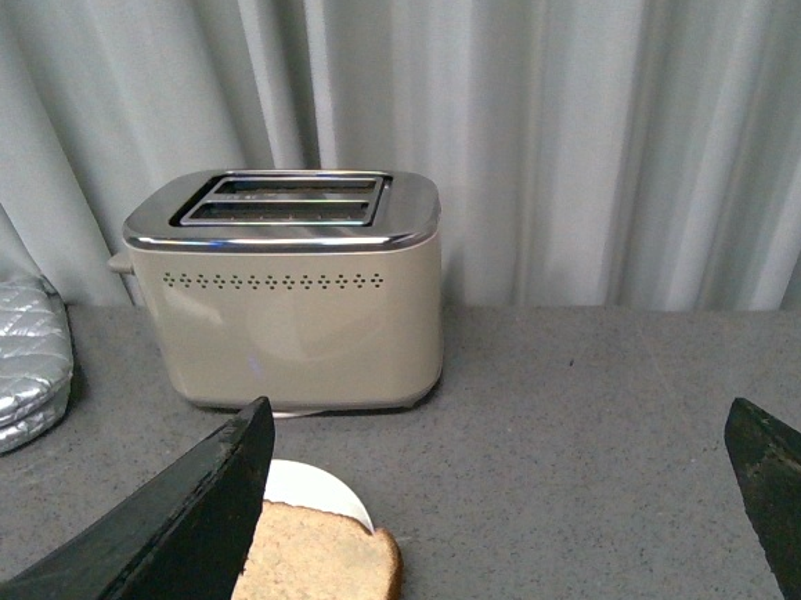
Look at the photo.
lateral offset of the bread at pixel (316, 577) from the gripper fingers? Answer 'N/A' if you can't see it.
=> My estimate is 8.9 cm to the left.
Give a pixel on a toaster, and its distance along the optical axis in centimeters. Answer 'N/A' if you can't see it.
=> (298, 310), 42.8 cm
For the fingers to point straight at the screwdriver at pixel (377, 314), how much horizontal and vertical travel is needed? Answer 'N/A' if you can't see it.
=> N/A
